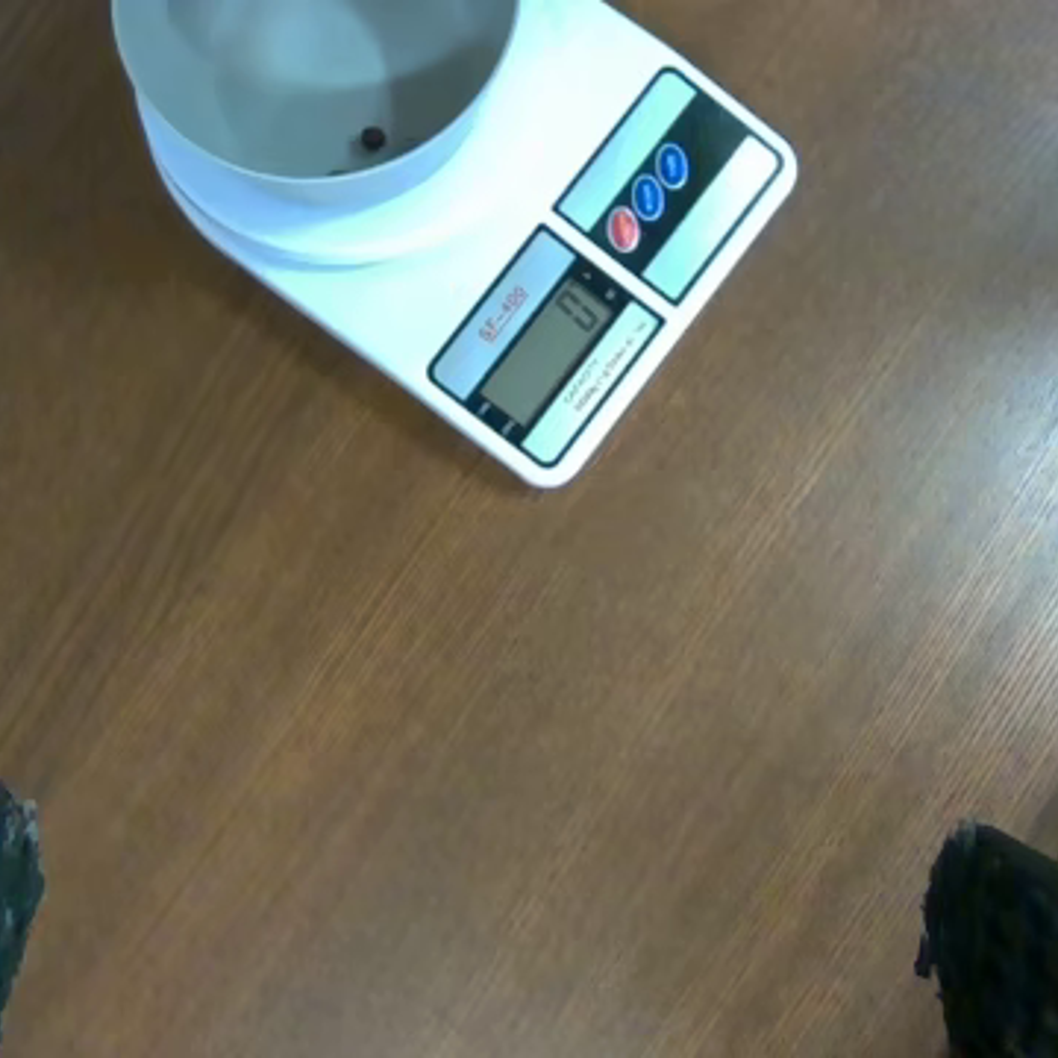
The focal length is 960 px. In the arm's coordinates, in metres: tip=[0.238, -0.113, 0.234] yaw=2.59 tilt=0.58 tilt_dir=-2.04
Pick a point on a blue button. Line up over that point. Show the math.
Blue button: pixel (650, 195)
Spot straight below the gripper: (532, 707)
Gap right in the picture ≈ 0.041 m
Gap up in the picture ≈ 0.179 m
Picture right, in the arm's axes = (cos(yaw), sin(yaw)) = (cos(2.59), sin(2.59)) = (-0.852, 0.524)
Picture up, in the arm's axes = (-sin(yaw), cos(yaw)) = (-0.524, -0.852)
Move = gap right × picture right + gap up × picture up = 0.041 × (-0.852, 0.524) + 0.179 × (-0.524, -0.852) = (-0.129, -0.131) m
Goal = tip + move = (0.238, -0.113) + (-0.129, -0.131) = (0.109, -0.244) m
Distance to move = √((-0.129)² + (-0.131)²) = 0.184 m
Lined up before the move (within 0.02 m)? 0.184 ≥ 0.02, so no
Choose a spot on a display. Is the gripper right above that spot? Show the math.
Display: pixel (518, 386)
Spot straight below the gripper: (532, 707)
Gap right in the picture ≈ -0.005 m
Gap up in the picture ≈ 0.111 m
Picture right, in the arm's axes = (cos(yaw), sin(yaw)) = (cos(2.59), sin(2.59)) = (-0.852, 0.524)
Picture up, in the arm's axes = (-sin(yaw), cos(yaw)) = (-0.524, -0.852)
Move = gap right × picture right + gap up × picture up = -0.005 × (-0.852, 0.524) + 0.111 × (-0.524, -0.852) = (-0.054, -0.097) m
Goal = tip + move = (0.238, -0.113) + (-0.054, -0.097) = (0.184, -0.210) m
Distance to move = √((-0.054)² + (-0.097)²) = 0.111 m
Lined up (within 0.02 m)? 0.111 ≥ 0.02, so no
